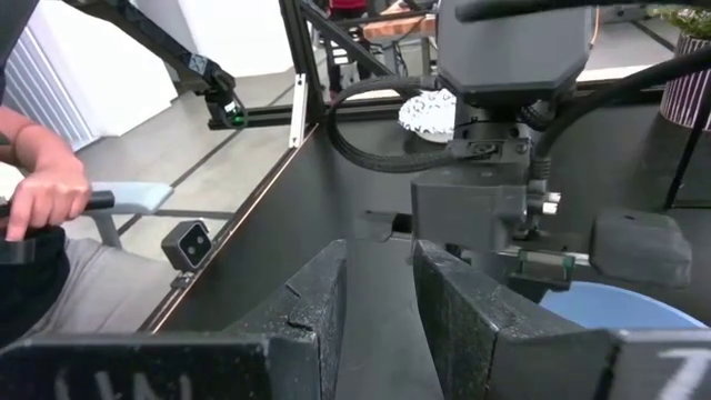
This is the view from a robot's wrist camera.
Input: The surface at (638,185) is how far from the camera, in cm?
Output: approx. 43 cm
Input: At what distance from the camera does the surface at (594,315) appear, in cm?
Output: approx. 24 cm
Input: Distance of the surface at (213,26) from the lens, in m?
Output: approx. 3.37 m
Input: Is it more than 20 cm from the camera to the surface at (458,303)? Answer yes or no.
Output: no
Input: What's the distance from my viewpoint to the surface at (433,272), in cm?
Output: approx. 9 cm
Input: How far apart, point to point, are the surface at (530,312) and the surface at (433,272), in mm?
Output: approx. 26 mm
